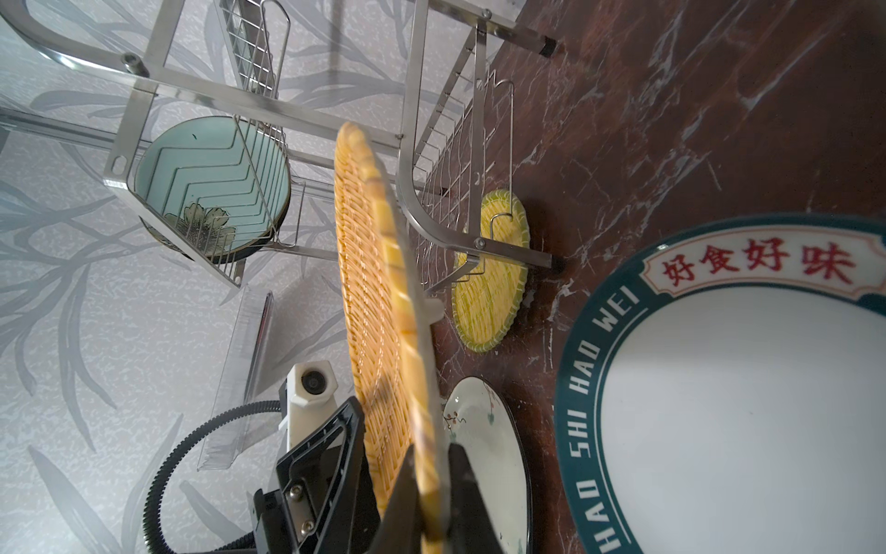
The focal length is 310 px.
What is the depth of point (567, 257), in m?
0.270
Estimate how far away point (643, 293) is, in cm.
18.5
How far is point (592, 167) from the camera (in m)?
0.257
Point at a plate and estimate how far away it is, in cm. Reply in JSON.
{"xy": [478, 422], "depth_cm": 35.7}
